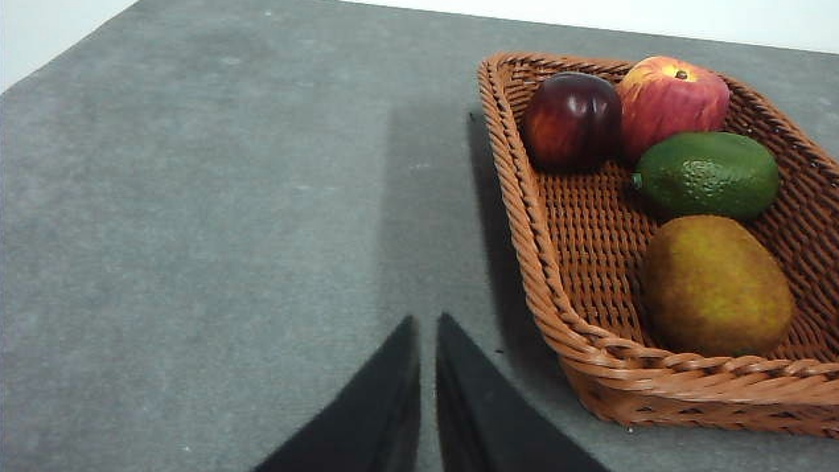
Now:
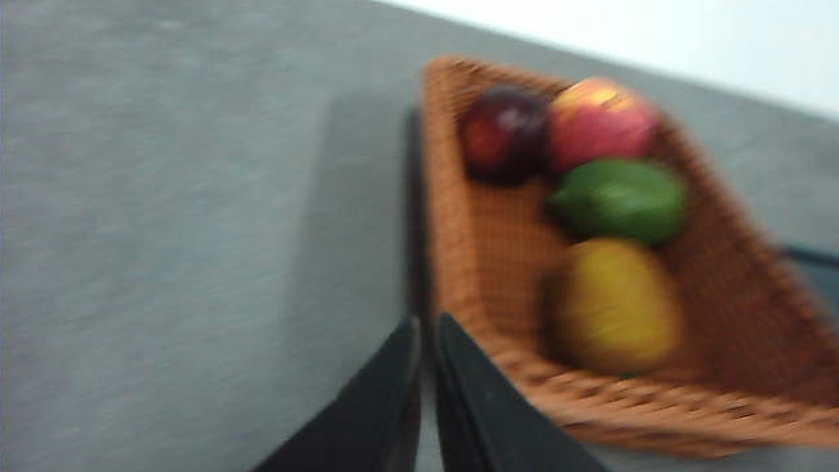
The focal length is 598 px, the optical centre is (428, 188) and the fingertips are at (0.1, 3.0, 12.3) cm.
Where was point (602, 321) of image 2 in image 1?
[705, 300]
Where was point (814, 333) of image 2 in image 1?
out of view
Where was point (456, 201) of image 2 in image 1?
[526, 195]
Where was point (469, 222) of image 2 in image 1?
[542, 215]
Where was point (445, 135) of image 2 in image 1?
[507, 130]
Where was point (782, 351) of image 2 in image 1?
out of view
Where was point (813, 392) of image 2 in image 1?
out of view
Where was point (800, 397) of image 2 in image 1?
out of view
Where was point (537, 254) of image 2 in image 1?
[624, 239]
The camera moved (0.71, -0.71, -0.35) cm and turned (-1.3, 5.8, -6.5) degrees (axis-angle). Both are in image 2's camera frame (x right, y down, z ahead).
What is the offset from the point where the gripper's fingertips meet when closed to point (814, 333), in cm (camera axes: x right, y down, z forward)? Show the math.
In image 1: out of view, so can't triangulate
Depth ~ 28.2 cm
Right of the camera ~ 18.0 cm
Down from the camera ~ 6.8 cm
From the fingertips = (right, down, depth) - fingertips = (18.0, 6.8, 28.2) - (0.1, 3.0, 12.3) = (17.9, 3.8, 15.9) cm
Between the fingers? no
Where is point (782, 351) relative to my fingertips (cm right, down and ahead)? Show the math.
In image 1: out of view, so can't triangulate
Depth ~ 29.0 cm
Right of the camera ~ 17.0 cm
Down from the camera ~ 7.8 cm
From the fingertips = (right, down, depth) - fingertips = (17.0, 7.8, 29.0) - (0.1, 3.0, 12.3) = (16.9, 4.8, 16.7) cm
Between the fingers? no
